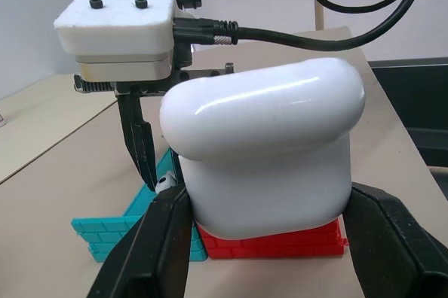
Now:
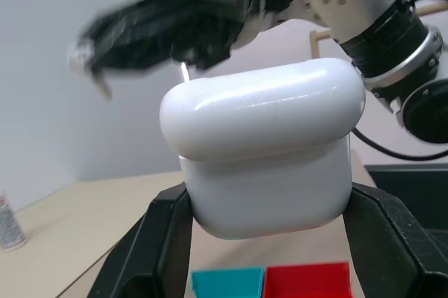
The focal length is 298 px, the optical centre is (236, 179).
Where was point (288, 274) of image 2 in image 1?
hidden
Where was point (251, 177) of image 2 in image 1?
moved
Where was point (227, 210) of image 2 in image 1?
moved
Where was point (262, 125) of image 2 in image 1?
moved
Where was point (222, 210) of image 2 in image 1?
moved
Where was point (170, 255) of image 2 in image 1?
on the gripper
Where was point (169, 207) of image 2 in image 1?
on the gripper
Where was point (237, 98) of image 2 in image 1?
moved
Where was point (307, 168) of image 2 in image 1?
moved
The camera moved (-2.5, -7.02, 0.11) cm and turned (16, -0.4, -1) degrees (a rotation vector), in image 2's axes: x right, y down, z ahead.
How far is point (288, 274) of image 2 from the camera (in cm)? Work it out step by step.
Match in image 1: hidden, so can't triangulate
Estimated depth ~ 26.5 cm
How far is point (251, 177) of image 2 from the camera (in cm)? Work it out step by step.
Match in image 1: it moved, so can't triangulate
Estimated depth ~ 8.2 cm
